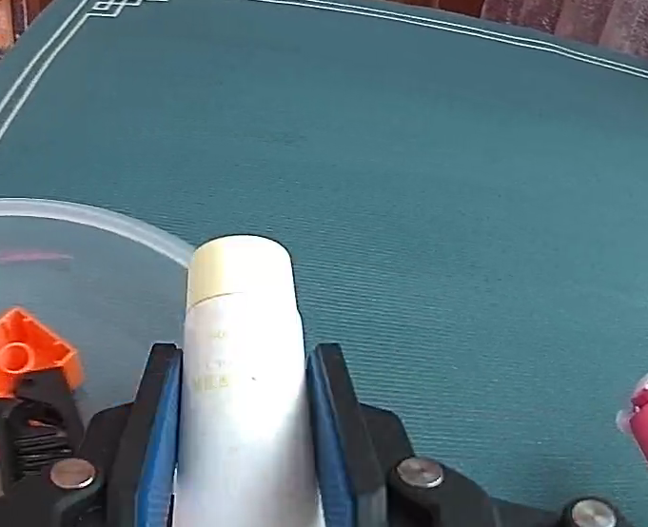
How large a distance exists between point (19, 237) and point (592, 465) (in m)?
0.249

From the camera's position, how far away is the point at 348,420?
0.315ft

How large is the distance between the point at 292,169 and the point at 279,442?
8.91 inches

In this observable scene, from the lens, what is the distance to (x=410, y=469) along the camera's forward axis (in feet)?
0.275

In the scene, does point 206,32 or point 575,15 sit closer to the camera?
point 206,32

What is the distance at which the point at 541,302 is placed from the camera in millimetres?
276

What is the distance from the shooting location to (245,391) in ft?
0.344

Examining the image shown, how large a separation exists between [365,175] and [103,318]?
0.167 m

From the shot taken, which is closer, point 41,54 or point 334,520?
point 334,520

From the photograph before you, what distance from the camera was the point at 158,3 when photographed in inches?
17.55

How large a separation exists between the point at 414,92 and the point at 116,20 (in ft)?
0.784

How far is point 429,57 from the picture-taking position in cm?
44.7

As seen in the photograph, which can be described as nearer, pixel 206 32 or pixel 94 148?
pixel 94 148

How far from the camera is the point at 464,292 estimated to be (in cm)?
27.1

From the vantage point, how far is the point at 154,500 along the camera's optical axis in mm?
81

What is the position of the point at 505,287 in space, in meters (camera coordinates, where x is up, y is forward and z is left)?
(-0.013, 0.279, -0.090)

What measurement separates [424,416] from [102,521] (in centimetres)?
16.5

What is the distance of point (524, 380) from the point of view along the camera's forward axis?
0.792 ft

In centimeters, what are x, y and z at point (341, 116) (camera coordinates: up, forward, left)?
(9.1, 35.9, -1.2)

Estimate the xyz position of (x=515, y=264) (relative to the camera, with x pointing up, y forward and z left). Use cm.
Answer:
(-0.2, 29.1, -9.9)

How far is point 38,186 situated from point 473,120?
28.3cm

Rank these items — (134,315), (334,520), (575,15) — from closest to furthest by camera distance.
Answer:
1. (334,520)
2. (134,315)
3. (575,15)

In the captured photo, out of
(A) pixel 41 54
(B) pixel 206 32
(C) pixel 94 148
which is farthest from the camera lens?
(B) pixel 206 32
